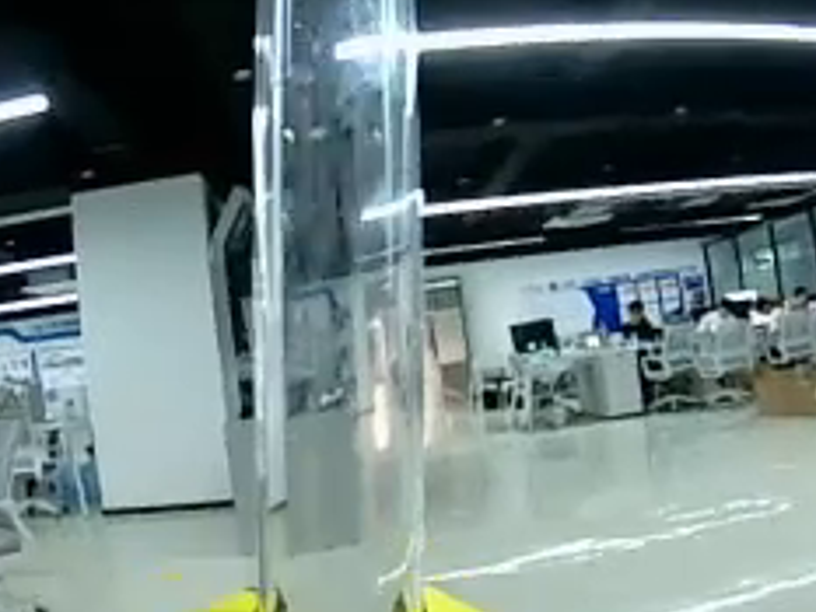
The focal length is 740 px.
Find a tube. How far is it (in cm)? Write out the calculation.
Position in the image: (330, 120)
Endpoints: (261, 455), (422, 453)
Size in pixels = √((422 - 261)² + (455 - 453)²) = 161 px
True size ≈ 2.3 cm
Depth = focal length × true size / size in pixels = 740 × 2.3 / 161 = 10.6 cm
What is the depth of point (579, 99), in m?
4.662
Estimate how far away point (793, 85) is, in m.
4.572
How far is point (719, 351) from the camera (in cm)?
552.5
